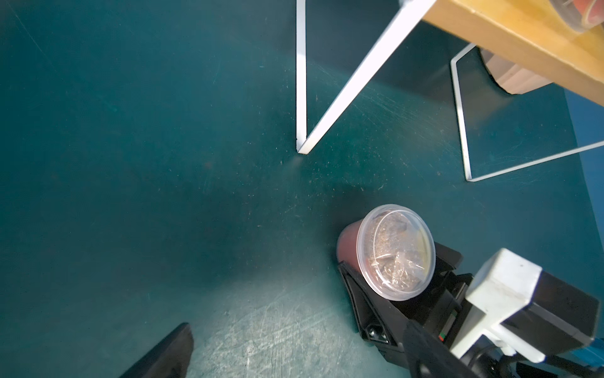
The side-to-side move that centers the gripper on the seed container located at x=395, y=252 is 8.5 cm to the right.
The camera sees the seed container located at x=395, y=252 at a depth of 18.3 cm.
